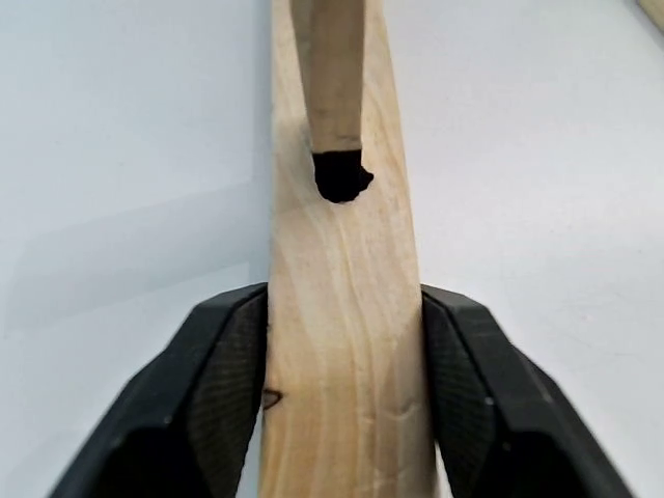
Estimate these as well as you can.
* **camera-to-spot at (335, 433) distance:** 7.1 cm
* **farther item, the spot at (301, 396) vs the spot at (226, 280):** the spot at (226, 280)
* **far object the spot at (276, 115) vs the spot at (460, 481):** the spot at (276, 115)
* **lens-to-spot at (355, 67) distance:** 5.7 cm
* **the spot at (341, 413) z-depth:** 7.2 cm
